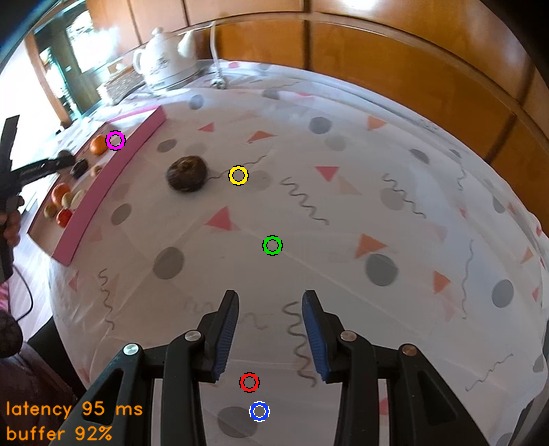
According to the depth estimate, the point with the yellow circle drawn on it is 22.3 centimeters from the camera.
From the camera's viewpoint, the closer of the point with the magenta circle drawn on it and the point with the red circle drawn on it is the point with the red circle drawn on it.
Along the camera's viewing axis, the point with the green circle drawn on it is 18.1 centimeters out.
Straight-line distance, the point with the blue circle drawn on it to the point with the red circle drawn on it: 2.5 centimeters.
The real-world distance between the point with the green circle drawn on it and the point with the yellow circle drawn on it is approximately 9.3 centimeters.
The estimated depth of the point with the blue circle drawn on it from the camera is 11.6 centimeters.
